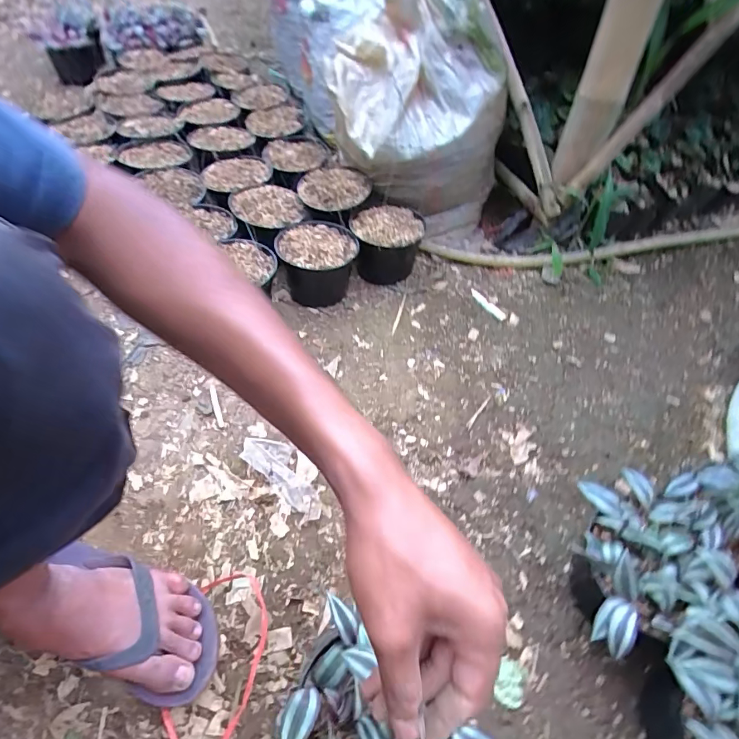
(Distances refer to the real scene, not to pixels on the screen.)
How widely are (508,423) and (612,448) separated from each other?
162 millimetres

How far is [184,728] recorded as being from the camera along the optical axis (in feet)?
1.50

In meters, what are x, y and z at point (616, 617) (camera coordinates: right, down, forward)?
(0.245, 0.247, 0.445)

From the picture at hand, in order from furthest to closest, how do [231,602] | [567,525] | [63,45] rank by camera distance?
[63,45] → [567,525] → [231,602]

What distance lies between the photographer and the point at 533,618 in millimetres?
541

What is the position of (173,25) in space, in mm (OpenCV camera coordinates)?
(-606, -1060, 1380)

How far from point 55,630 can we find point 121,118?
1.07 metres

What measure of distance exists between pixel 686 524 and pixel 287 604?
1.505 feet

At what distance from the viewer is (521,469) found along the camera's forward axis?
669mm

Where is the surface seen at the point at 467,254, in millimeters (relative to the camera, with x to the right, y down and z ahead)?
(211, -245, 958)

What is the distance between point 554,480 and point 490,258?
1.630 ft

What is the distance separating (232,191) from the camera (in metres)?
0.90

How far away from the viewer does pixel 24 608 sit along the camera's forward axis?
413 millimetres

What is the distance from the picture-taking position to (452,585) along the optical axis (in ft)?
0.73

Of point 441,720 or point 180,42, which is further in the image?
point 180,42

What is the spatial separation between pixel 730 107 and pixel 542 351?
0.99m

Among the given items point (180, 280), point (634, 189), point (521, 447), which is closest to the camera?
point (180, 280)

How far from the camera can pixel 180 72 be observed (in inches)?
47.67

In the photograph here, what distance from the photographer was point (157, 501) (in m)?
0.59

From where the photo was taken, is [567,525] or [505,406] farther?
[505,406]

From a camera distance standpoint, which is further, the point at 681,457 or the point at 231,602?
the point at 681,457

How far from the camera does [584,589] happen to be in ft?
1.82

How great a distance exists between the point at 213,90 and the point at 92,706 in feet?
4.25
